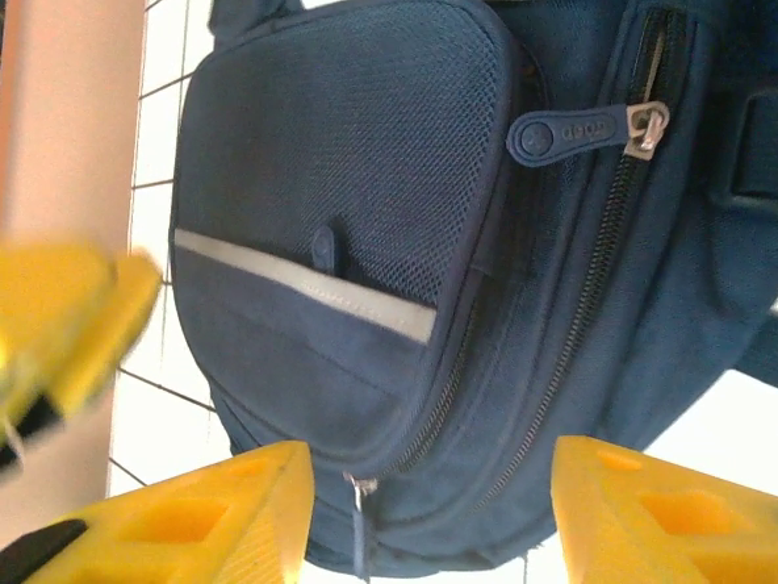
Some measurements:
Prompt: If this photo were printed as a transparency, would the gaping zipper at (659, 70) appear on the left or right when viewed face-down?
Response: left

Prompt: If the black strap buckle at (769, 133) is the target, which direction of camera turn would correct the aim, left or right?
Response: right

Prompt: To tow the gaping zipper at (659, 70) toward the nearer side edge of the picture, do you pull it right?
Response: yes

